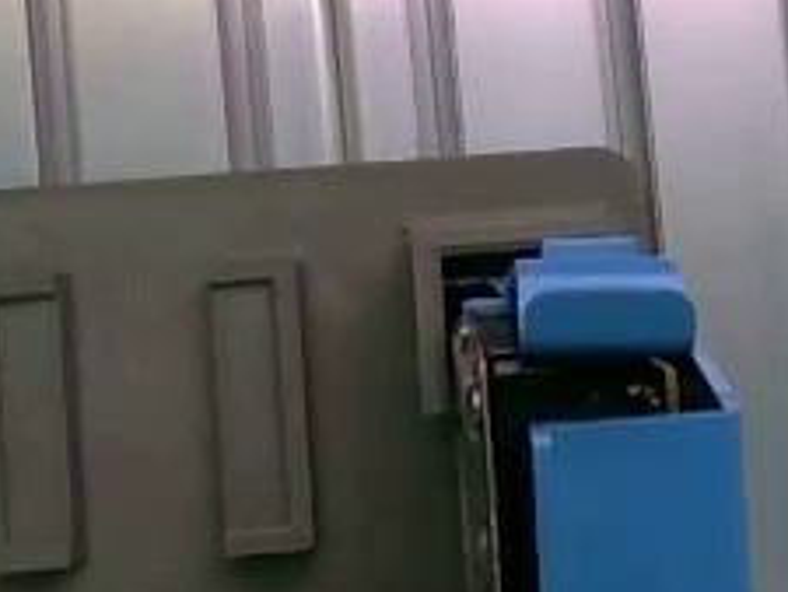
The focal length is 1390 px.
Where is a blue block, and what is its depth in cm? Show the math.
Location: (635, 495)
Endpoints: (540, 559), (747, 546)
Apparent size = sqrt((747 - 540)**2 + (559 - 546)**2) = 207 px
Physical size ~ 2.0 cm
Distance from the camera = focal length * physical size / apparent size = 1390 * 2.0 / 207 = 13.4 cm
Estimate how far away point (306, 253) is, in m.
0.282
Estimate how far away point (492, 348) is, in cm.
14.8
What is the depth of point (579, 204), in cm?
28.6
